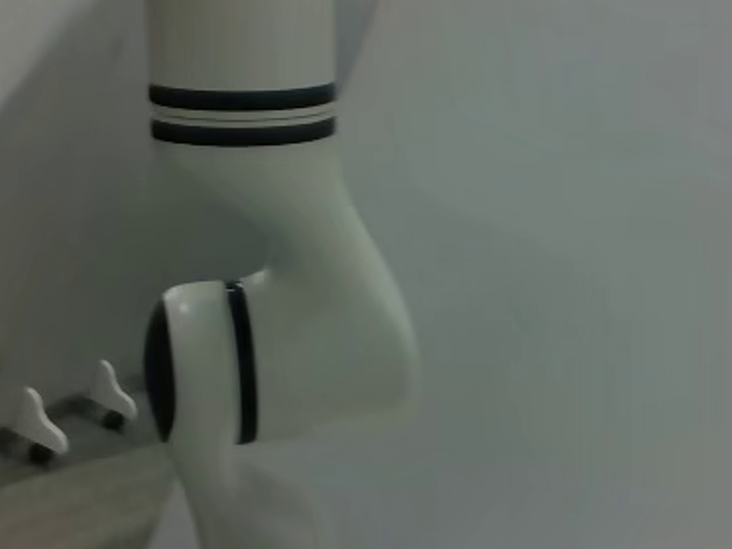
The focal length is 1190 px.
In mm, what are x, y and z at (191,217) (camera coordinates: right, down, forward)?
(-527, -172, 3691)

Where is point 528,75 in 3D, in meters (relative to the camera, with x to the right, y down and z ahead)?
(0.113, -0.138, 0.833)

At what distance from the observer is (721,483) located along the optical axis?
2.563 ft

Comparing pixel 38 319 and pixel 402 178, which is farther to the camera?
pixel 38 319

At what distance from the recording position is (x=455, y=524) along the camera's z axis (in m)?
0.860

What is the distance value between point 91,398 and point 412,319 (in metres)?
2.879

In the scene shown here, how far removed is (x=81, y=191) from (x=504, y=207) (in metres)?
2.295

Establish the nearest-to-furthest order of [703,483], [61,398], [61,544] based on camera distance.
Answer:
1. [703,483]
2. [61,544]
3. [61,398]

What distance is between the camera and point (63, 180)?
2.881m

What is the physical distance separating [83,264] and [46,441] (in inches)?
18.31

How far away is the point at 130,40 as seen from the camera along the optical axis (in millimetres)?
2899

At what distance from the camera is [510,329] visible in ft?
2.757

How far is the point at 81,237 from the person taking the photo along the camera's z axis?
309.5cm

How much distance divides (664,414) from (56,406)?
2873 mm

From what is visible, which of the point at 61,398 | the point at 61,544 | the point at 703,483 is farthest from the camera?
the point at 61,398

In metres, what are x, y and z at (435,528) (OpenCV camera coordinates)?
(0.051, 0.187, 0.867)

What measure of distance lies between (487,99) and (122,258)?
8.714 feet

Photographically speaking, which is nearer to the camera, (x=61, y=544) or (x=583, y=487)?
(x=583, y=487)

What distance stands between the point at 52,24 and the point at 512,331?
1.727ft

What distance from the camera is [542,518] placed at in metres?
0.834

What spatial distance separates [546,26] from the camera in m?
0.827

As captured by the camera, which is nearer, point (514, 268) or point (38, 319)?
point (514, 268)

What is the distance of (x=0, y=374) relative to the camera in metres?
2.990
